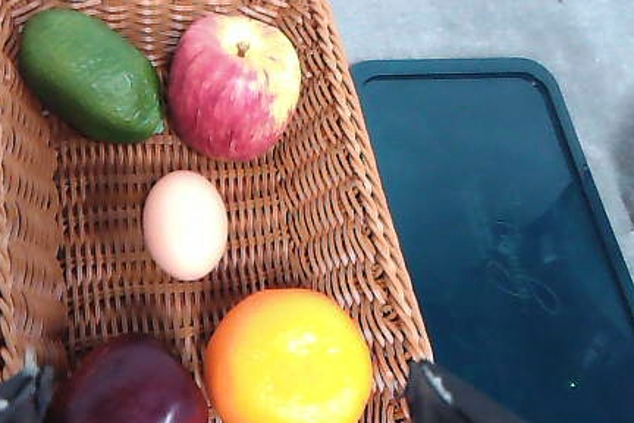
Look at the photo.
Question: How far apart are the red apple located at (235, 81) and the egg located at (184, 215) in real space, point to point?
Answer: Straight-line distance, the red apple located at (235, 81) to the egg located at (184, 215): 0.071 m.

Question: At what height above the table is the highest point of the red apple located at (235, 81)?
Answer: Measured up from the table, the highest point of the red apple located at (235, 81) is at 0.082 m.

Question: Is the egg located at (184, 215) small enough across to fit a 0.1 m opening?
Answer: yes

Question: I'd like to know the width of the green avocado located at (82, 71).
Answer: From the image, the width of the green avocado located at (82, 71) is estimated at 0.052 m.

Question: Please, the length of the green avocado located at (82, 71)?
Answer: Physically, the green avocado located at (82, 71) is about 0.085 m in length.

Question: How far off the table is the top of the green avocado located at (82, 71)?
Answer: Measured up from the table, the highest point of the green avocado located at (82, 71) is at 0.067 m.

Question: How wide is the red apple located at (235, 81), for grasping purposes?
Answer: Edge to edge, the red apple located at (235, 81) spans 0.067 m.

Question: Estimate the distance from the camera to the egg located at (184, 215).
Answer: The depth of the egg located at (184, 215) is 0.329 m.

